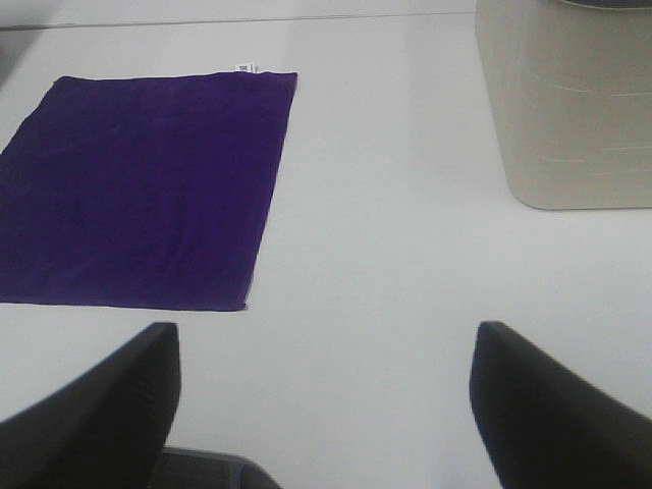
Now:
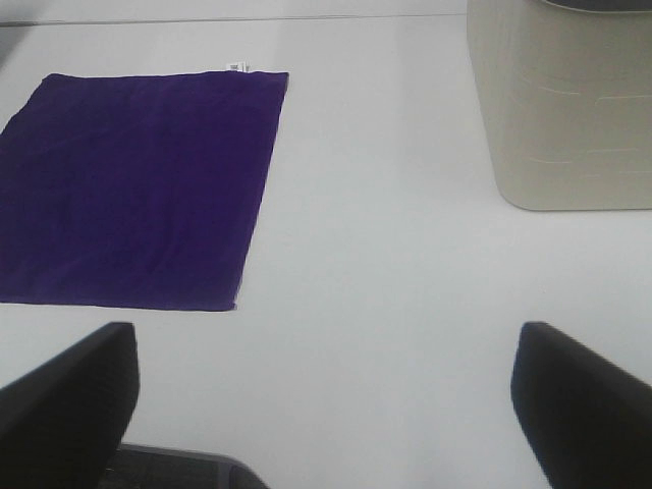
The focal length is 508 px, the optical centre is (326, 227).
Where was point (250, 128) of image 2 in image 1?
[259, 129]
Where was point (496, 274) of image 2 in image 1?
[507, 273]
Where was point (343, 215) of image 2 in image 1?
[353, 215]
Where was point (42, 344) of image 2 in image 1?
[56, 345]
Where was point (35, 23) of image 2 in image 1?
[45, 27]
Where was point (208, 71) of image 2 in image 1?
[217, 72]
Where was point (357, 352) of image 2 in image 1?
[367, 352]
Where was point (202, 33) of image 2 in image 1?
[211, 34]
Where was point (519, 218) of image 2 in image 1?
[530, 217]
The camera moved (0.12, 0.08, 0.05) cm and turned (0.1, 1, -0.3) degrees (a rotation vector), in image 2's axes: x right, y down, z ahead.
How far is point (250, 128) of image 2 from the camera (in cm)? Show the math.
Match in image 1: (259, 129)
Lens distortion: small
With the camera's turn undone = (259, 129) rotated by (-0.1, -1, 0.3) degrees = (250, 129)
Shift in y = 129 - 128 = 1 px, too small to triangulate
Estimated depth ≈ 53.0 cm
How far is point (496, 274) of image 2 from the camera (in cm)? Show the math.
Match in image 1: (507, 273)
Lens distortion: small
With the camera's turn undone = (507, 273) rotated by (-0.1, -1, 0.3) degrees = (497, 275)
Shift in x = 497 - 496 = 1 px, too small to triangulate
Estimated depth ≈ 40.5 cm
